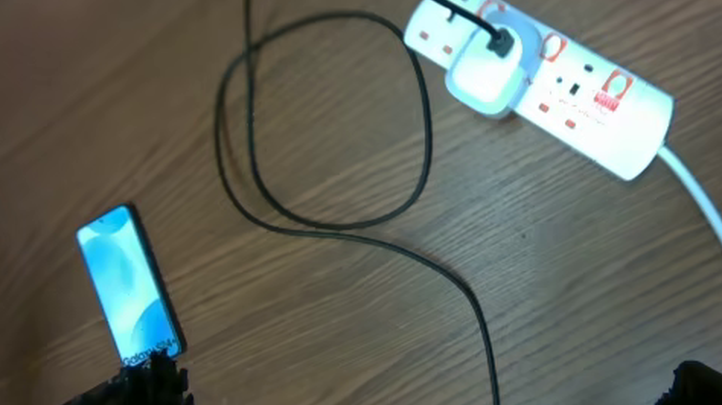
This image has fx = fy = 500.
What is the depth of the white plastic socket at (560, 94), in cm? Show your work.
Physical span ≈ 20.3 cm
Edge pixels: (415, 13), (657, 148)
Apparent span = √((657 - 415)² + (148 - 13)²) = 277 px
Distance from the camera = focal length · physical span / apparent span = 500 · 20.3 / 277 = 36.6 cm
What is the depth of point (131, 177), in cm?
48.8
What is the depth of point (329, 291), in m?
0.432
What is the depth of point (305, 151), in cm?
43.5
